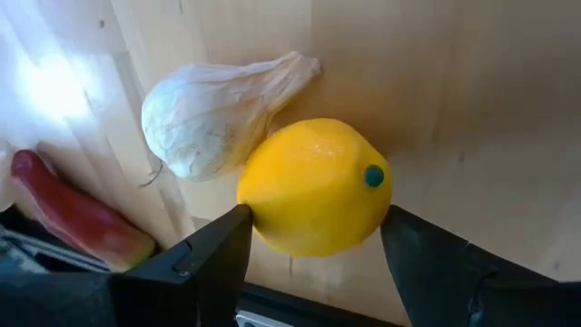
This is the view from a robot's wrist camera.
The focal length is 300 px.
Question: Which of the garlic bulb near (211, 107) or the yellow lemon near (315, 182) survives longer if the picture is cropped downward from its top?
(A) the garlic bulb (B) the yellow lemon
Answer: B

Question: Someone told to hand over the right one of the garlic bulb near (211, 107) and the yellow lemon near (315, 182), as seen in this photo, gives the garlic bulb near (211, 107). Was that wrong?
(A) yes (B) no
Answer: A

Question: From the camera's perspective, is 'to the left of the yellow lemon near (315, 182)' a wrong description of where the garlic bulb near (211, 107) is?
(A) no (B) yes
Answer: A

